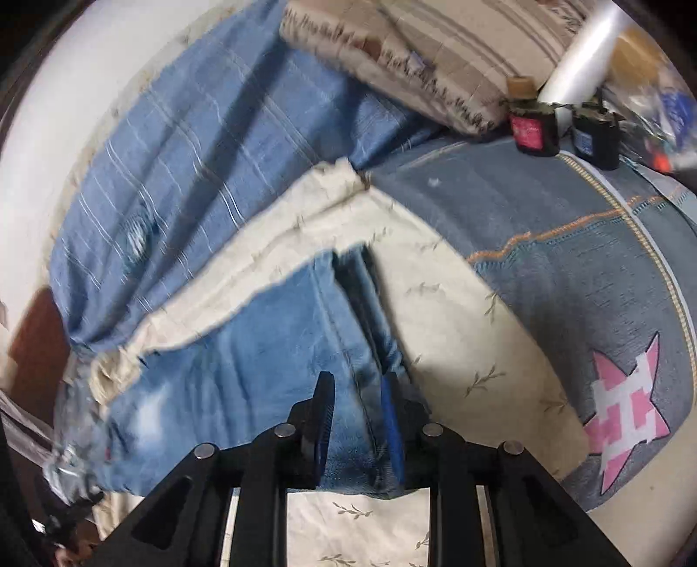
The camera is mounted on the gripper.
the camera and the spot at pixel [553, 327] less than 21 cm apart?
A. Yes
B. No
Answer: A. Yes
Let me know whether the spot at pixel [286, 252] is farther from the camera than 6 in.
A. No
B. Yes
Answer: B. Yes
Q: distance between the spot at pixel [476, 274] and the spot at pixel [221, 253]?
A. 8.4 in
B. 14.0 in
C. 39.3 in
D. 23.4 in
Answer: B. 14.0 in
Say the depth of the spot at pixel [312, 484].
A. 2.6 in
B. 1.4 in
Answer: A. 2.6 in
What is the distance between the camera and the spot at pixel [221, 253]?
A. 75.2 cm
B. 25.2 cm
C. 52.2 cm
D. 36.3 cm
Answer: D. 36.3 cm
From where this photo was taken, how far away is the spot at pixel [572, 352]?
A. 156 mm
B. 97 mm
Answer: B. 97 mm
